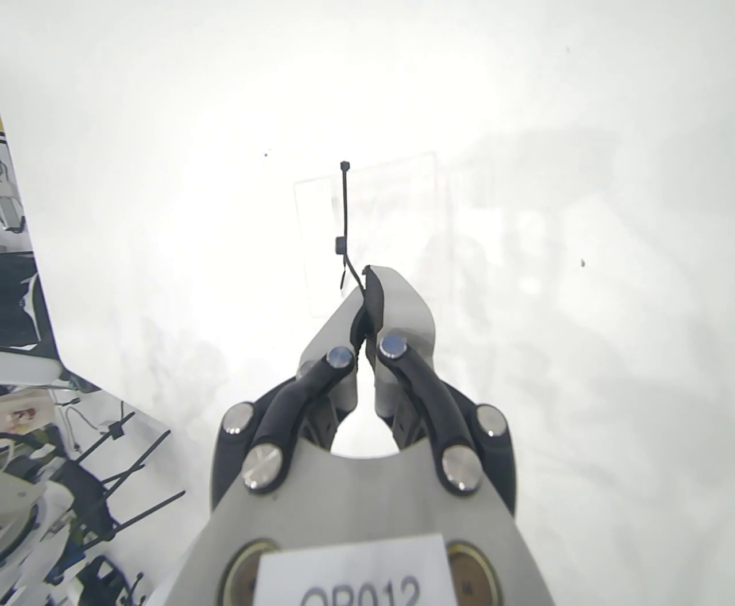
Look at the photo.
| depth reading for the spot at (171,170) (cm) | 26.9 |
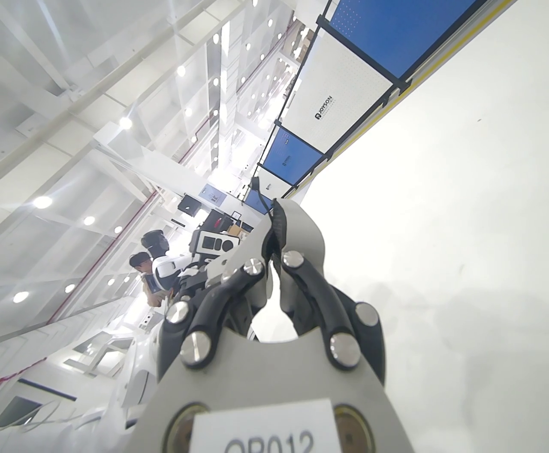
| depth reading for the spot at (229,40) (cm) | 642.3 |
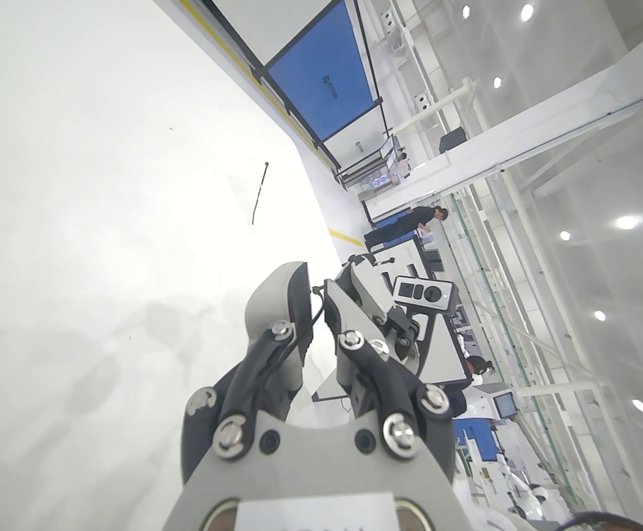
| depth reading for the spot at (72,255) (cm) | 14.4 |
